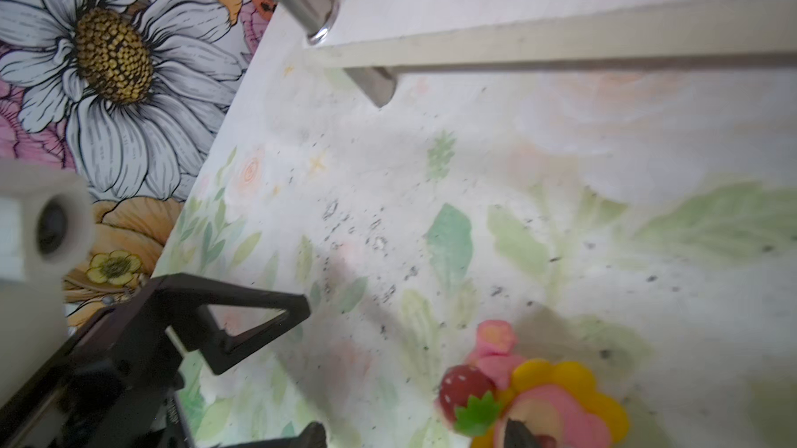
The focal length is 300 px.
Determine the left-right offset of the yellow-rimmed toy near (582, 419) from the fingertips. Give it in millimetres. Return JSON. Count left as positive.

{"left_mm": -57}

